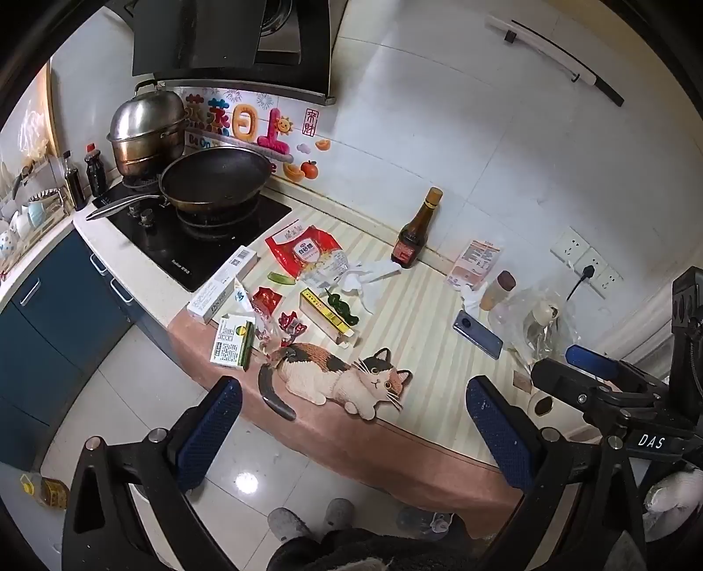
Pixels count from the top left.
| closest to lens, point 128,376 or point 379,482 | Point 379,482 |
| line length point 480,458 to point 541,201 | 0.623 metres |
| point 345,448 depth (from camera) | 0.440 metres |
| point 541,201 camera depth | 0.523 metres |
| depth to point 313,429 | 0.440 metres |
| 3D distance between point 313,429 and point 379,482 | 0.249 metres |
